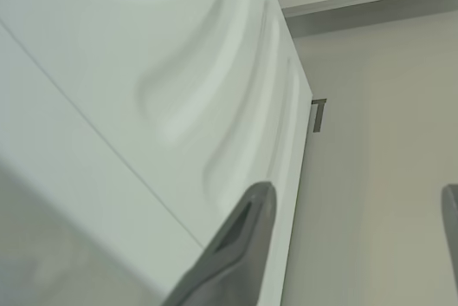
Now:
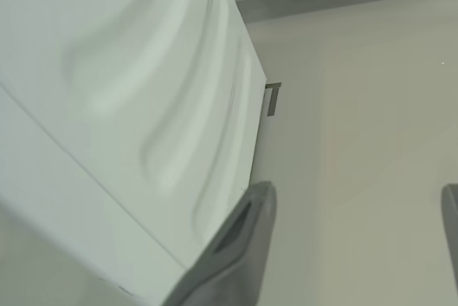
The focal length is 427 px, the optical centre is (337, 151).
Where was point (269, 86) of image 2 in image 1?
[315, 102]
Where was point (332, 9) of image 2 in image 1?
[375, 25]
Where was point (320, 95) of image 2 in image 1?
[365, 112]
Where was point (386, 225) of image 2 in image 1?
[434, 247]
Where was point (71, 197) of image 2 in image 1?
[142, 220]
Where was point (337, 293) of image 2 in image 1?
out of view
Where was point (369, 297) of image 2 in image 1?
out of view
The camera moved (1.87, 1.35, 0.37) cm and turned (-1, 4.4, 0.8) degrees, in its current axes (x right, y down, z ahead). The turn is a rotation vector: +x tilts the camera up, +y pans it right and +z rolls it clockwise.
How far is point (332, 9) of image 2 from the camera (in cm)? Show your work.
Match in image 1: (375, 25)
Lens distortion: small
Corrected for the turn = (375, 25) rotated by (1, -4.4, -0.8) degrees = (340, 17)
Parallax in x = 340 − 332 = 8 px, too small to triangulate
Estimated depth ≈ 86.5 cm
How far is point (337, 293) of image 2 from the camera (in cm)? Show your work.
Match in image 1: out of view, so can't triangulate
Estimated depth ≈ 45.8 cm
